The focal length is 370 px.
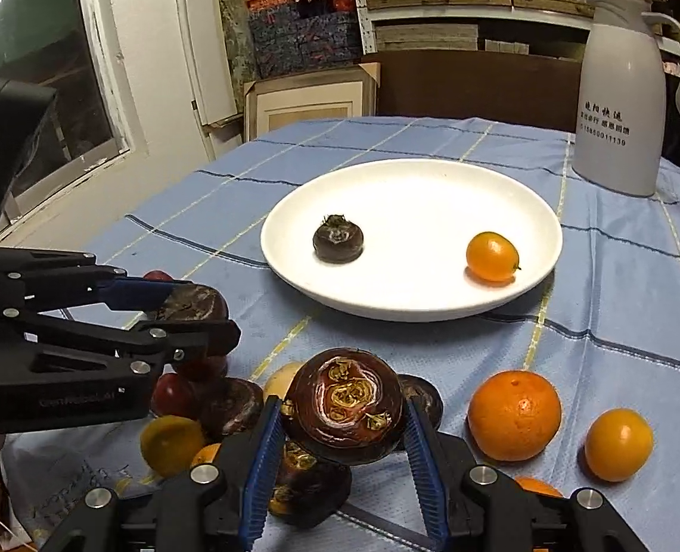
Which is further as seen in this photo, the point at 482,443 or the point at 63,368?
the point at 482,443

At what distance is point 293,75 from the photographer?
1.401 metres

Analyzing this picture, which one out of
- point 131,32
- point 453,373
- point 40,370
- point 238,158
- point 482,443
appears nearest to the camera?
point 40,370

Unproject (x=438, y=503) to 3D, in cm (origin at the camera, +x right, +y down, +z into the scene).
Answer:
(2.1, 4.7, 6.4)

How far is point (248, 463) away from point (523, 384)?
5.11 inches

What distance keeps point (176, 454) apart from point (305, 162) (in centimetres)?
49.4

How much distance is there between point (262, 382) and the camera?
22.2 cm

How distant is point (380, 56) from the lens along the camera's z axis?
1206mm

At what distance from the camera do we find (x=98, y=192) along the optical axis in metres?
1.155

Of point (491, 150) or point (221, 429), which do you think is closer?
point (221, 429)

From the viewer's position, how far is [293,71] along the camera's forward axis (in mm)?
1491

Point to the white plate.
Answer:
(403, 301)

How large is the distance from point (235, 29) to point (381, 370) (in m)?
1.822

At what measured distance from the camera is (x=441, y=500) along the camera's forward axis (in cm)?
6.4

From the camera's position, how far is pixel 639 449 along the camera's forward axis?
0.373 ft

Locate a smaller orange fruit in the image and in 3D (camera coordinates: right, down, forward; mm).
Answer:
(619, 445), at (129, 74, 119)

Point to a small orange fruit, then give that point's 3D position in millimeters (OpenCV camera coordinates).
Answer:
[491,257], at (105, -14, 241)

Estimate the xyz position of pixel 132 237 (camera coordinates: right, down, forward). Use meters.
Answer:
(-0.285, -0.059, 0.448)

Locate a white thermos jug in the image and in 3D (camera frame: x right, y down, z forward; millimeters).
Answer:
(624, 92), at (354, -246, 317)

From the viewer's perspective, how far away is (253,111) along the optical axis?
60.09 inches

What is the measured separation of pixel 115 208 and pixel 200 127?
1.680ft
